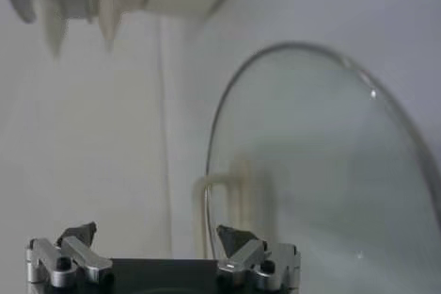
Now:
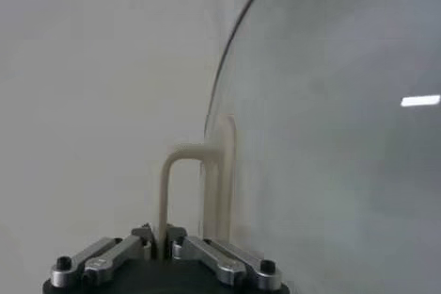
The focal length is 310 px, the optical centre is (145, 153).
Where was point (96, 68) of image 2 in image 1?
[40, 111]
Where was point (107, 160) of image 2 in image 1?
[44, 199]
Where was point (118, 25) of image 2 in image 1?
[64, 75]
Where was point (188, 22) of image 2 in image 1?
[128, 77]
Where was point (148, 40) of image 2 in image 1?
[90, 90]
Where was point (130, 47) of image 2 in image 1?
[73, 95]
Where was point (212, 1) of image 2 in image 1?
[150, 61]
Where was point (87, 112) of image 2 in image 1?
[28, 152]
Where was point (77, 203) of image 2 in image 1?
[10, 240]
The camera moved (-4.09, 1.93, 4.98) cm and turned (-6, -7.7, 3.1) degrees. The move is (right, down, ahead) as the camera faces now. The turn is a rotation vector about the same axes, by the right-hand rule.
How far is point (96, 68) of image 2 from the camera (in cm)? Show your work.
In image 1: (40, 111)
Lens distortion: small
Corrected for the turn = (40, 111) rotated by (6, 7.7, -3.1) degrees = (80, 84)
Shift in x = 80 - 96 = -16 px
Pixels from centre = 80 - 145 = -65 px
Depth = (focal length · move right - pixels from centre · move ahead) / shift = (310 · (-4.09) - (-65) · 4.98) / (-16) = (-1267.9 - (-323.7)) / (-16) = -944.2 / (-16) = 59.0 cm
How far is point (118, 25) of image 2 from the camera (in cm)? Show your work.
In image 1: (64, 75)
Lens distortion: small
Corrected for the turn = (64, 75) rotated by (6, 7.7, -3.1) degrees = (100, 45)
Shift in y = 45 - 25 = 20 px
Pixels from centre = 45 - 153 = -108 px
Depth = (focal length · move down - pixels from centre · move ahead) / shift = (310 · 1.93 - (-108) · 4.98) / 20 = (598.3 - (-537.84)) / 20 = 1136.14 / 20 = 56.8 cm
